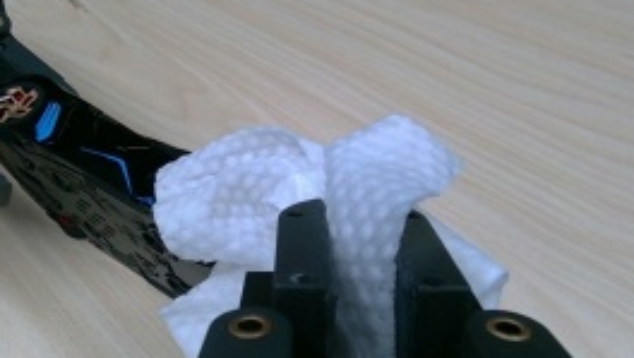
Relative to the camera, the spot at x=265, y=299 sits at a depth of 7.8 cm.
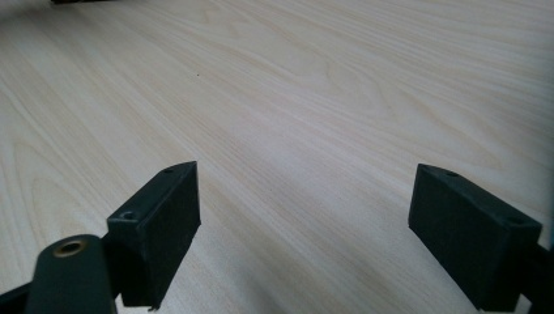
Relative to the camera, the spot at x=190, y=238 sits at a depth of 8.7 cm.
